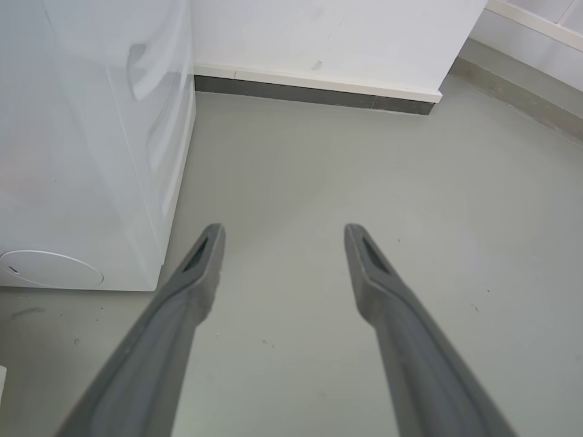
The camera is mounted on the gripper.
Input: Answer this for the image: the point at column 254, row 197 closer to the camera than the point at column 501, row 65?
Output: yes
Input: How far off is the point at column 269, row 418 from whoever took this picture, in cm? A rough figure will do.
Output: 38 centimeters
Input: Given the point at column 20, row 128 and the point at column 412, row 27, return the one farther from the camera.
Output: the point at column 412, row 27
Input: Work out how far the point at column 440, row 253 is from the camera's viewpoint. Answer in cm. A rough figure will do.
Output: 60 centimeters
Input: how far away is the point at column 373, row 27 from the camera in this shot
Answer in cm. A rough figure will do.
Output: 72 centimeters
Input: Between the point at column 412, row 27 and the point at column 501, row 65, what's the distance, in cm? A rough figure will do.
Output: 67 centimeters
